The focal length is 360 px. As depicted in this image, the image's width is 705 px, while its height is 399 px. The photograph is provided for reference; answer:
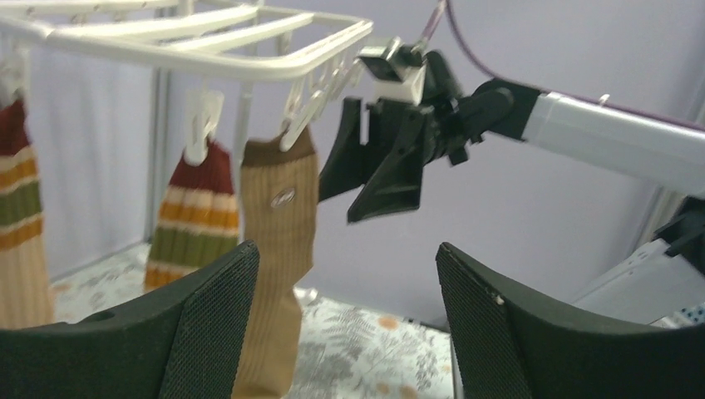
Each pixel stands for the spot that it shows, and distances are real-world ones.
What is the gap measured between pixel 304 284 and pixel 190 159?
618mm

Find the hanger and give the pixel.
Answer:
(166,51)

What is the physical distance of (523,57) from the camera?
2.210 ft

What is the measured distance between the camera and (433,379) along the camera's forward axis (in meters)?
0.579

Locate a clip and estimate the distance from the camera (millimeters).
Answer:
(293, 125), 304 millimeters

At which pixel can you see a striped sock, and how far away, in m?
(195,219), 0.266 m

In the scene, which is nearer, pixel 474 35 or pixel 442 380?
pixel 442 380

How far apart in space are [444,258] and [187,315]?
0.303ft

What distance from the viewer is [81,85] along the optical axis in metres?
0.617

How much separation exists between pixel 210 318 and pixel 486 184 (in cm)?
70.3

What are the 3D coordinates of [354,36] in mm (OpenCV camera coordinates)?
(0, -180, 382)

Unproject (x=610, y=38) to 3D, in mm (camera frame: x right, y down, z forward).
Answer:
(467, -300, 643)

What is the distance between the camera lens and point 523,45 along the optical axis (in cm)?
67.0

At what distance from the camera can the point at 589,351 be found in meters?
0.055

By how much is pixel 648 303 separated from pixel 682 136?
0.550 feet

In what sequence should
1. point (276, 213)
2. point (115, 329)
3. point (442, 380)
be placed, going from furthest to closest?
point (442, 380), point (276, 213), point (115, 329)

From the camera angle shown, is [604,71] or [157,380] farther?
[604,71]

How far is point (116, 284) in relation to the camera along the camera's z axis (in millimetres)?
645

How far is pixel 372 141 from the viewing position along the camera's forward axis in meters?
0.399

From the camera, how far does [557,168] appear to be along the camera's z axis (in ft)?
2.276
